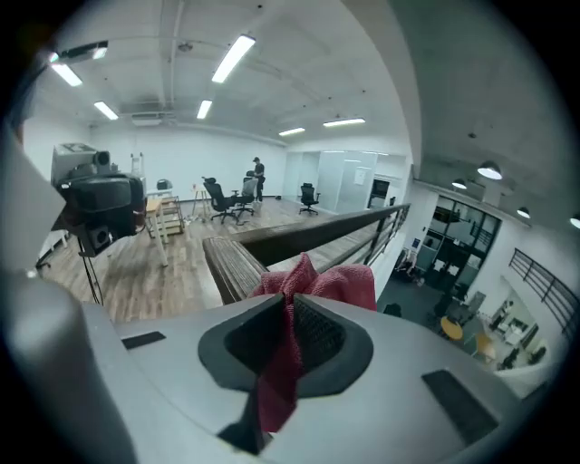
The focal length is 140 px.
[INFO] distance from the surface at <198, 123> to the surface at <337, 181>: 564 cm
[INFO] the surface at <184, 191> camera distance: 449 cm
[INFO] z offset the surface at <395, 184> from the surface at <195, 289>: 465 cm
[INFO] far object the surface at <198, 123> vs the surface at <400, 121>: the surface at <198, 123>
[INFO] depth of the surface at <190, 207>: 401 cm
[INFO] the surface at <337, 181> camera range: 492 cm
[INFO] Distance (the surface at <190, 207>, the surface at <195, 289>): 387 cm
